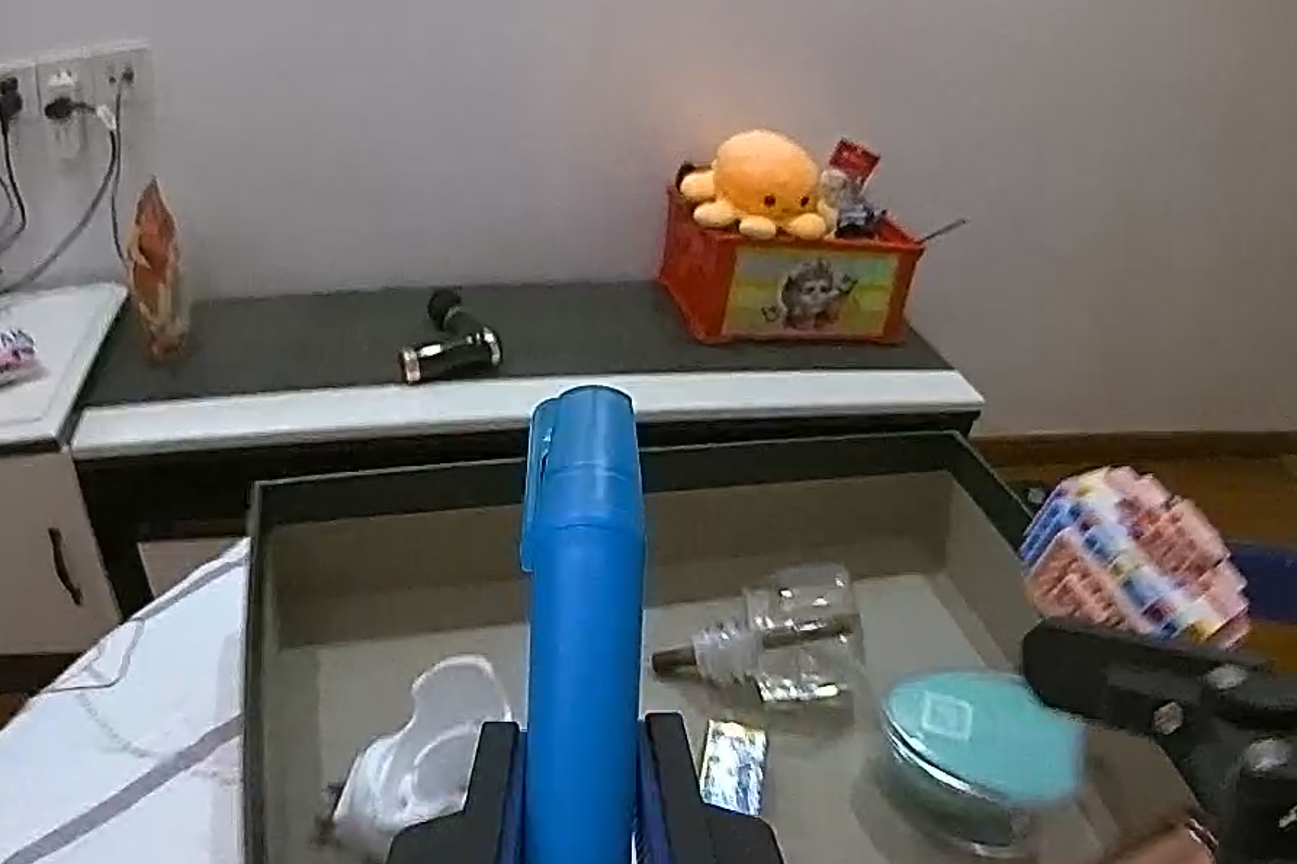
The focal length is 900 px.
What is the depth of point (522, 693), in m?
0.29
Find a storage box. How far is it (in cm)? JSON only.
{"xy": [732, 291], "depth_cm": 114.2}
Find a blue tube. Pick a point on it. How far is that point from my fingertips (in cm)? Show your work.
Where the fingertips would meet: pixel (568, 749), depth: about 13.1 cm
Blue tube: pixel (587, 533), depth: about 11.6 cm
Ahead = object depth - fingertip depth = 11.6 - 13.1 = -1.5 cm
Right of the fingertips: about 0.2 cm
Down from the fingertips: about -3.3 cm
Total distance = sqrt(ahead^2 + right^2 + down^2) = sqrt((-1.5)^2 + 0.2^2 + (-3.3)^2) = 3.6 cm
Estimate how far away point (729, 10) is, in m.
1.11
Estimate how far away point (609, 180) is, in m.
1.24
